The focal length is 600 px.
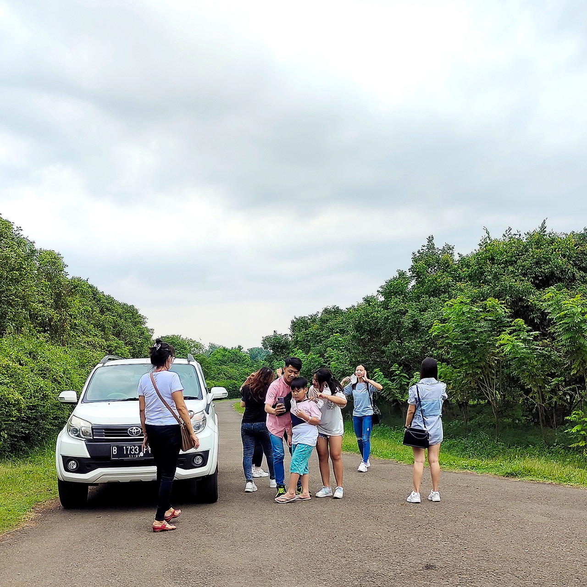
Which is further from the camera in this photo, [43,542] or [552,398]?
[552,398]

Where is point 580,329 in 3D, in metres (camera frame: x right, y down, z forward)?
(5.67, 0.72, 11.84)

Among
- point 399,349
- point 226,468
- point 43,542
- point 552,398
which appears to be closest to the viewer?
point 43,542

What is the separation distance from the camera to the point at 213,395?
887 centimetres

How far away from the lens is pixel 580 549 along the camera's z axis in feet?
17.6

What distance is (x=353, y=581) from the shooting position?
4602mm

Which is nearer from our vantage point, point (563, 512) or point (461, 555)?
point (461, 555)

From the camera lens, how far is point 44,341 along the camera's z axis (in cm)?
2248

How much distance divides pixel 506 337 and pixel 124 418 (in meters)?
8.78

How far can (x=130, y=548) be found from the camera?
5.74 m

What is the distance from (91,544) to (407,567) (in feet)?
10.3

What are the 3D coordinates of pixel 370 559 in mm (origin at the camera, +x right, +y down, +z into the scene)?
(661, 2288, 5160)

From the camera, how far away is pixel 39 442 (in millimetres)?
13508

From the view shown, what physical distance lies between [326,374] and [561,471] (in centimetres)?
518

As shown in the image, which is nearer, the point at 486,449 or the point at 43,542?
the point at 43,542

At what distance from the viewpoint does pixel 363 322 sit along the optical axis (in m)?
22.0

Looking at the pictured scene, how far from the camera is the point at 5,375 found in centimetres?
1259

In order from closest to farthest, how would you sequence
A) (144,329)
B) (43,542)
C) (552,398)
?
1. (43,542)
2. (552,398)
3. (144,329)

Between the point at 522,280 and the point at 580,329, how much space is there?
5.96 meters

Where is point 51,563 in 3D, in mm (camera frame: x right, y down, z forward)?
(-2164, 2410, 5352)

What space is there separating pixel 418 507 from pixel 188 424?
3.07 m

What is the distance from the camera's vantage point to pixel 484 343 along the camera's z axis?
1415cm

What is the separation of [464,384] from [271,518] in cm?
938
